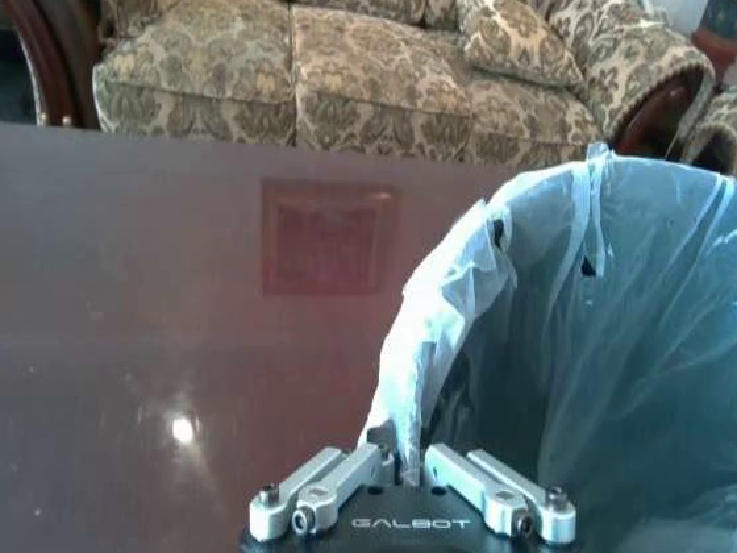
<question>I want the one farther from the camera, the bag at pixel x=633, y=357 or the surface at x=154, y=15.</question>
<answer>That would be the surface at x=154, y=15.</answer>
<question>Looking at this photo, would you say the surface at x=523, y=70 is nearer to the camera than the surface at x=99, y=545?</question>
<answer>No.</answer>
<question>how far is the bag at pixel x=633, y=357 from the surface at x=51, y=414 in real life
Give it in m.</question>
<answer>They're about 0.564 meters apart.</answer>
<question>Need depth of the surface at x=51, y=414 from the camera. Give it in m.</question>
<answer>The depth is 0.473 meters.</answer>
